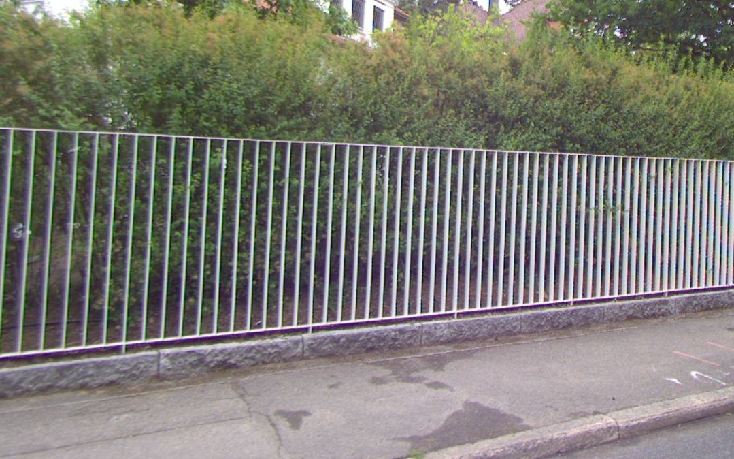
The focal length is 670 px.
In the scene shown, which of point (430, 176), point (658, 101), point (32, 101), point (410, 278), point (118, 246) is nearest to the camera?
point (32, 101)

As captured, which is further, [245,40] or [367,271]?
[367,271]

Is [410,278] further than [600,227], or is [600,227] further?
[600,227]

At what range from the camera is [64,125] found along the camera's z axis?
16.6 ft

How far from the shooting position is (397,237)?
6075mm

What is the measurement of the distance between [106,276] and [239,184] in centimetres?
112

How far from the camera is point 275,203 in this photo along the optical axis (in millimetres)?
5701

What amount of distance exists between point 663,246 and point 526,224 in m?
2.13

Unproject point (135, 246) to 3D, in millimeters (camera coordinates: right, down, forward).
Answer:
(-1688, 105, 5366)

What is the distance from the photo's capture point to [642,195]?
22.8 ft

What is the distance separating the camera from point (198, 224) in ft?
17.9

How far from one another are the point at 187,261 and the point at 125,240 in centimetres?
47

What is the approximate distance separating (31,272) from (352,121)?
2635 mm

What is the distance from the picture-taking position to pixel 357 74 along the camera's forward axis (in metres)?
5.90

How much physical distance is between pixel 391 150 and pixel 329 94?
0.77 meters

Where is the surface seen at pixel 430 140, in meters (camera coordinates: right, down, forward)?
(0.57, -0.76, 5.93)

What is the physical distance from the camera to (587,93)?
665 cm

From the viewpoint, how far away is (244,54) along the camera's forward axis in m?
5.49

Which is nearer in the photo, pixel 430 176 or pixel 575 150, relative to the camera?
pixel 430 176

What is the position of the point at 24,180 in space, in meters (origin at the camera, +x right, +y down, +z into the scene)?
(-2.29, -0.33, 5.00)

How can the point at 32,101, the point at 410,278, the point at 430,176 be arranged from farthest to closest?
the point at 410,278
the point at 430,176
the point at 32,101

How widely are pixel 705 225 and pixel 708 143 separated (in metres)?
0.95

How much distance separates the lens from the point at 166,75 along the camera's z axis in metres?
5.25
